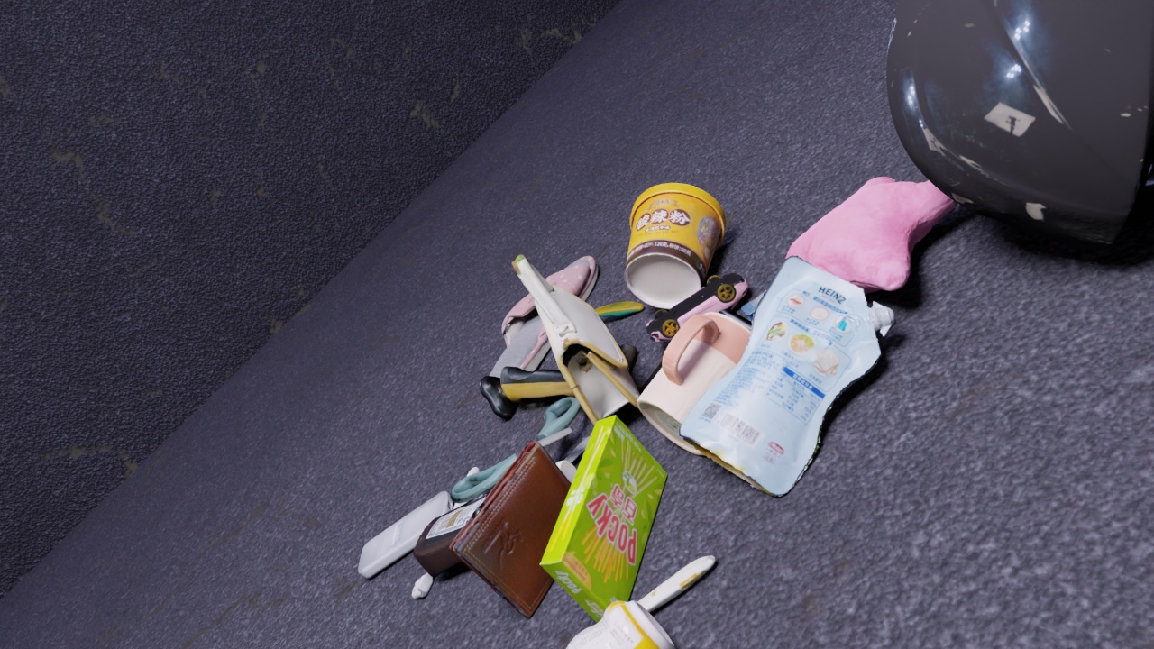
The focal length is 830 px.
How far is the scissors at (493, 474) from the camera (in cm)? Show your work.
Opposite edges: (454, 501), (576, 400)
Actual size across the view ≈ 17.4 cm
Apparent size = √((576 − 454)² + (501 − 400)²) = 158 px
Distance = focal length × actual size ÷ apparent size = 830 × 17.4 ÷ 158 = 91.4 cm
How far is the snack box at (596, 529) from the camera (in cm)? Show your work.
Opposite edges: (638, 440), (578, 604)
Actual size across the view ≈ 14.7 cm
Apparent size = √((638 − 578)² + (604 − 440)²) = 175 px
Distance = focal length × actual size ÷ apparent size = 830 × 14.7 ÷ 175 = 69.7 cm
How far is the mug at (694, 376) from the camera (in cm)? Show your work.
Opposite edges: (727, 313), (676, 445)
Actual size across the view ≈ 12.7 cm
Apparent size = √((727 − 676)² + (445 − 313)²) = 142 px
Distance = focal length × actual size ÷ apparent size = 830 × 12.7 ÷ 142 = 74.2 cm
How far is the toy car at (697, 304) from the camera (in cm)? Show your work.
Opposite edges: (647, 331), (744, 279)
Actual size across the view ≈ 12.2 cm
Apparent size = √((744 − 647)² + (331 − 279)²) = 110 px
Distance = focal length × actual size ÷ apparent size = 830 × 12.2 ÷ 110 = 92.1 cm
